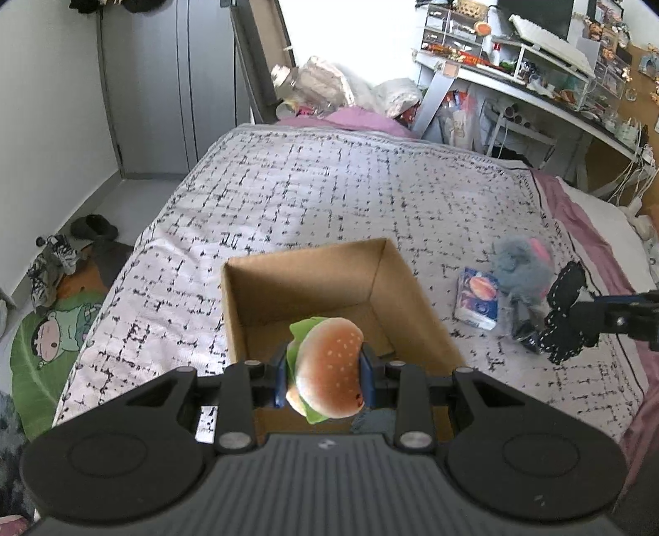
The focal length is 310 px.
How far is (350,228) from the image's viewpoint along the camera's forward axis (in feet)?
1.454

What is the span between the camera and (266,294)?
284mm

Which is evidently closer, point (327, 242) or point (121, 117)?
point (327, 242)

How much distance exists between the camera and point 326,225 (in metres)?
0.444

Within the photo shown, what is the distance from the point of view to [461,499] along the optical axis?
0.041 meters

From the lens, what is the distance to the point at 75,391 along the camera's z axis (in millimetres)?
218

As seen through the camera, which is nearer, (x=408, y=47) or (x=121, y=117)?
(x=408, y=47)

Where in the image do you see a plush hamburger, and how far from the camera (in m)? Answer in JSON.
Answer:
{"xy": [327, 368], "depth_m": 0.117}

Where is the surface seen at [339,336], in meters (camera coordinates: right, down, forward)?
(0.004, 0.028, 0.125)

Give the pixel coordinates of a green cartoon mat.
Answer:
[51, 343]

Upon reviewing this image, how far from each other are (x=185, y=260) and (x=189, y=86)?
111.2 centimetres

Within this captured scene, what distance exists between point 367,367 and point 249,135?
25.86 inches

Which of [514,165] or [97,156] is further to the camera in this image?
[97,156]

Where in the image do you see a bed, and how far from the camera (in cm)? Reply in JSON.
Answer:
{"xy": [329, 185], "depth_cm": 52.2}

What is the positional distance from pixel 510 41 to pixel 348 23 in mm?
582

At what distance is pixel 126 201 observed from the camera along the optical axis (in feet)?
4.014

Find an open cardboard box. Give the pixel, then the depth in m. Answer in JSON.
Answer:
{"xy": [305, 281], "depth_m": 0.286}

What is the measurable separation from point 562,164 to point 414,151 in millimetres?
1051

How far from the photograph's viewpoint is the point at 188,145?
125.4 centimetres

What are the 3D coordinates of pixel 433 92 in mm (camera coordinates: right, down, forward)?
(279, -470, 703)

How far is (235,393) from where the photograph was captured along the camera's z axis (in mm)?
78
